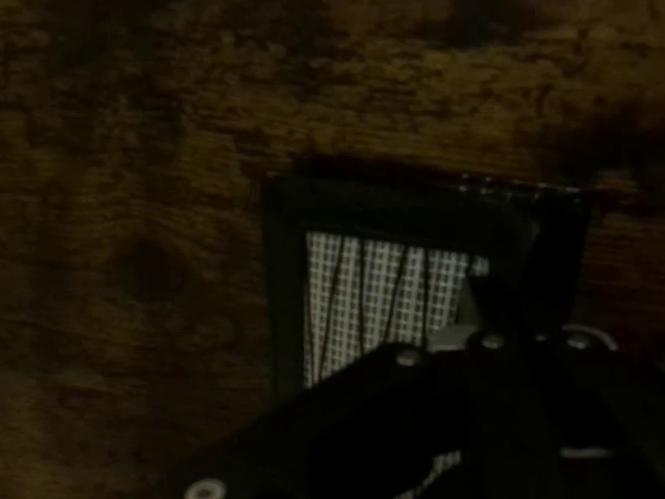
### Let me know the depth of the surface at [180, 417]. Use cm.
~25.0 centimetres.

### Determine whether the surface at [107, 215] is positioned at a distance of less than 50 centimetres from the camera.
Yes.

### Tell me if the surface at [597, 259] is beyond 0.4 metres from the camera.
No.

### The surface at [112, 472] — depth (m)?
~0.273 metres.

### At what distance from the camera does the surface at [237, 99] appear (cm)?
~19.7 centimetres.

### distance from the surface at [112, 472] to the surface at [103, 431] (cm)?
~2.1 centimetres.

